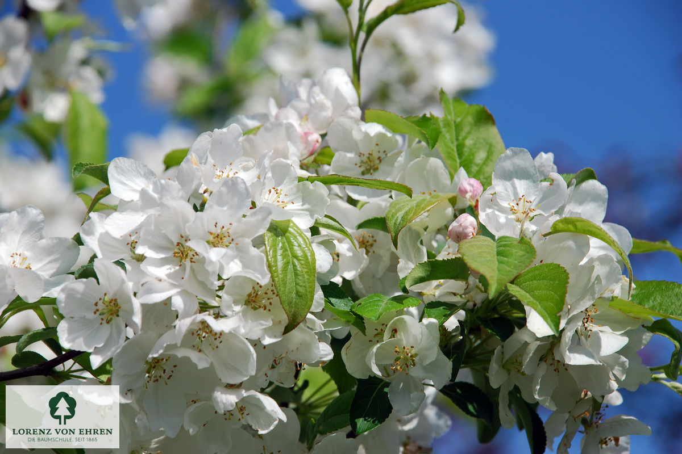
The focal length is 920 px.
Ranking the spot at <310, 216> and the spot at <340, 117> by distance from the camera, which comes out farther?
spot at <340, 117>

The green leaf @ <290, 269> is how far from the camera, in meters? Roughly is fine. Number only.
0.45

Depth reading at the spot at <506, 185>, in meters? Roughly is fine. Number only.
0.50

